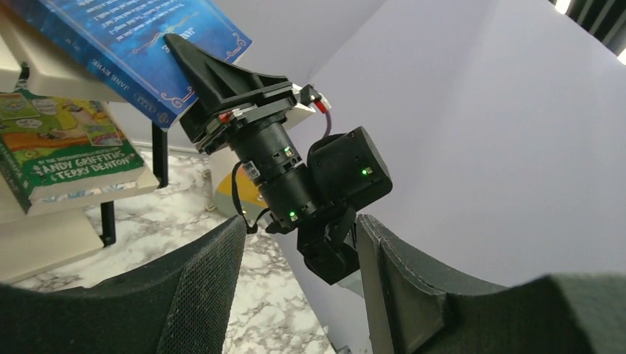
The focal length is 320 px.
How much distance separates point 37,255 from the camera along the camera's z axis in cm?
51.4

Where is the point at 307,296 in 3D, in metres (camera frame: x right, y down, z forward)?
(-0.027, 0.363, 1.009)

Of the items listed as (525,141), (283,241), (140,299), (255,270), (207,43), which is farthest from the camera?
(283,241)

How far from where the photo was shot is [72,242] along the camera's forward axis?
0.563 metres

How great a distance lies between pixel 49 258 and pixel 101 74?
0.438m

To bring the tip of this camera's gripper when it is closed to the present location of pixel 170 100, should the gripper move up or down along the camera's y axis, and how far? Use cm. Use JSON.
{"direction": "up", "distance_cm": 8.6}

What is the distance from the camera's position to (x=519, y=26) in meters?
0.724

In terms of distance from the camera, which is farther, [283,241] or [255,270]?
[283,241]

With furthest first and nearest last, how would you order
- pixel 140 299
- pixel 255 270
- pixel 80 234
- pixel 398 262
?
1. pixel 255 270
2. pixel 80 234
3. pixel 398 262
4. pixel 140 299

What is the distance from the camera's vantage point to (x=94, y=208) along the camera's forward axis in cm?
66.2

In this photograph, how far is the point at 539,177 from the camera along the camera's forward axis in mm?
703

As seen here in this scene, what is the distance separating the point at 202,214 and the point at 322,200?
25.22 inches

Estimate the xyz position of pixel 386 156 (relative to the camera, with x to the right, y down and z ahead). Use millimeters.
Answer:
(199, -69, 903)

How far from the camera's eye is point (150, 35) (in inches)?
10.80

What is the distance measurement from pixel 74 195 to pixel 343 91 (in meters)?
0.767

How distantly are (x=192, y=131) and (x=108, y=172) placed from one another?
0.568 ft

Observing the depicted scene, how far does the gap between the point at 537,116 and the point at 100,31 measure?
805 millimetres

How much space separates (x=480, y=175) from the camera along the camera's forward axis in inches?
30.33

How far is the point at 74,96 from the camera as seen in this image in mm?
266

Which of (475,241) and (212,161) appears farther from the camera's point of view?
(212,161)

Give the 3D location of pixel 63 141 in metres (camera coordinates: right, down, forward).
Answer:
(-0.308, -0.049, 0.386)

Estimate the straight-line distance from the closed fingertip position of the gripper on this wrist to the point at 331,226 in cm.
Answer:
18.3

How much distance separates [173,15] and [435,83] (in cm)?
70.1

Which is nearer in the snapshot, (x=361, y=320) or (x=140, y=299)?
(x=140, y=299)

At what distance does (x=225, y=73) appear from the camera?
30.7cm

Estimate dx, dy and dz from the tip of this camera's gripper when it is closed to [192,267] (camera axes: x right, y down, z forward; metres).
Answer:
(-0.026, 0.005, -0.063)

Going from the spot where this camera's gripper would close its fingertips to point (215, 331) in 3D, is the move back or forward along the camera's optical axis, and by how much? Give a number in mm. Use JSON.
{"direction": "back", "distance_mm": 48}
